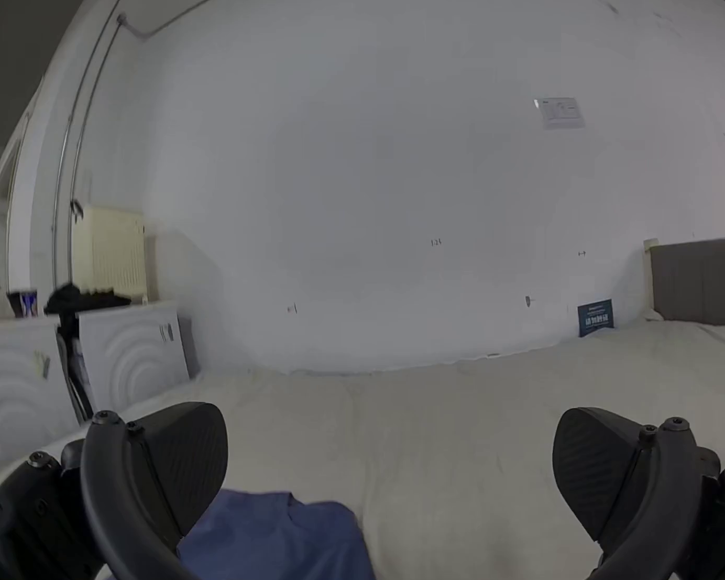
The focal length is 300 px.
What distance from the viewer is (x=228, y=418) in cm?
75.5

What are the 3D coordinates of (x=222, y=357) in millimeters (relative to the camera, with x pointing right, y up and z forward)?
(-709, -348, 1402)

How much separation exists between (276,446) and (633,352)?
1.01 meters

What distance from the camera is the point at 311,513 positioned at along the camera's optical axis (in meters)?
0.37

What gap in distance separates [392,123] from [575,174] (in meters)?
0.83

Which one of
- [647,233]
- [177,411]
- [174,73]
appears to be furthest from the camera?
[174,73]

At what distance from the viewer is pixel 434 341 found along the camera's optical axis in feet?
3.79

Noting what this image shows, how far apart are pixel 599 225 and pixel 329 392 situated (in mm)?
1244

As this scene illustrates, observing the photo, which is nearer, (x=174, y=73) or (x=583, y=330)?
(x=583, y=330)

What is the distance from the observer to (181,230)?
142.4 centimetres

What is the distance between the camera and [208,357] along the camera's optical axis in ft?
4.68

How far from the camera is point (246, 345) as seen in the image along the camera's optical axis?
1.36 m

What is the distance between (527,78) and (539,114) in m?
0.20

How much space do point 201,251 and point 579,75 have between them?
2091 millimetres

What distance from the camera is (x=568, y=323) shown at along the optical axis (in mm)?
1028

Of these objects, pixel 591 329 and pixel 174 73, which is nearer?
pixel 591 329

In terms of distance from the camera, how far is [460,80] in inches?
41.28

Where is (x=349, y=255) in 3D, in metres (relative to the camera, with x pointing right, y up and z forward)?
(-0.055, 0.138, 1.212)

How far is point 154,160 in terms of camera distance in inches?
57.64

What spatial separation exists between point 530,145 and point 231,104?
150.9 cm

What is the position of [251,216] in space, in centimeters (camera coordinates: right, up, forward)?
(-52.2, 33.3, 130.7)

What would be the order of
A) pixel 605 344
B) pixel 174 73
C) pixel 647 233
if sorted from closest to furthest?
pixel 605 344, pixel 647 233, pixel 174 73

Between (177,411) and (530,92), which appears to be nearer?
(177,411)
